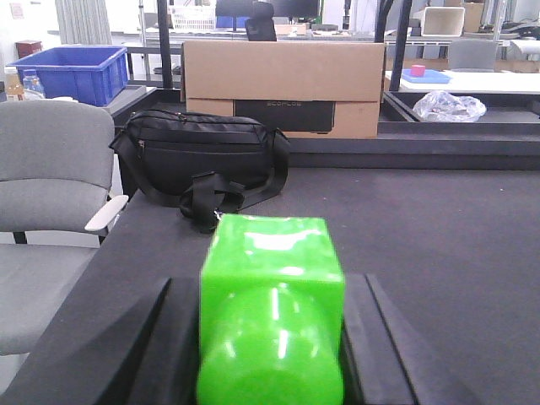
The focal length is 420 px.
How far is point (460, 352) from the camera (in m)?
0.498
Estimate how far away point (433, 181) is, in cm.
94.4
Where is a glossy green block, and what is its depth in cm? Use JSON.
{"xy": [272, 328], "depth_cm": 7.6}
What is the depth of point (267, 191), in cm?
87.7
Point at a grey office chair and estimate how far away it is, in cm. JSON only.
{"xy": [50, 169], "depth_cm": 124.4}
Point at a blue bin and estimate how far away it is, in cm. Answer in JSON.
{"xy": [72, 72], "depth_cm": 146.4}
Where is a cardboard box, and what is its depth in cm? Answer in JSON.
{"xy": [283, 84], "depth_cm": 94.8}
